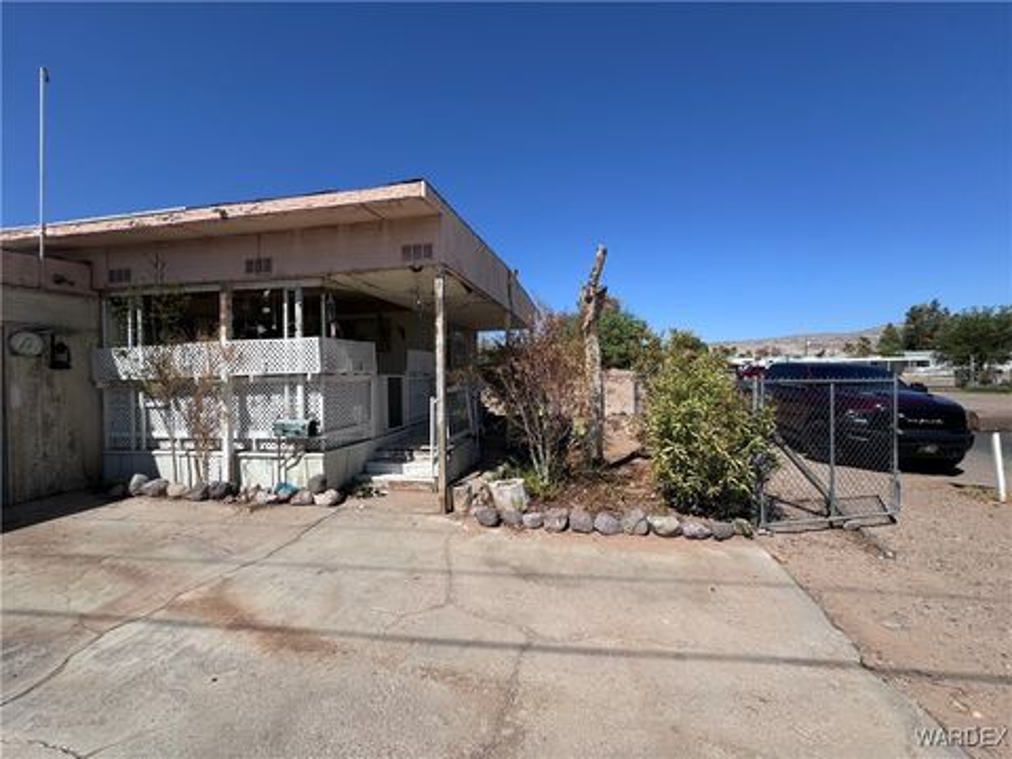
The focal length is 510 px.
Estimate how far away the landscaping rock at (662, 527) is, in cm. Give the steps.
Endpoints: (649, 526), (681, 526)
Real size ~ 35.4 cm
Size in pixels = 681 - 649 = 32 px
Distance = focal length * real size / size in pixels = 510 * 35.4 / 32 = 564.2 cm
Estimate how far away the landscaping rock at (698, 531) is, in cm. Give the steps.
Endpoints: (681, 529), (711, 531)
Real size ~ 32.0 cm
Size in pixels = sqrt((711 - 681)**2 + (531 - 529)**2) = 30 px
Distance = focal length * real size / size in pixels = 510 * 32.0 / 30 = 544.0 cm
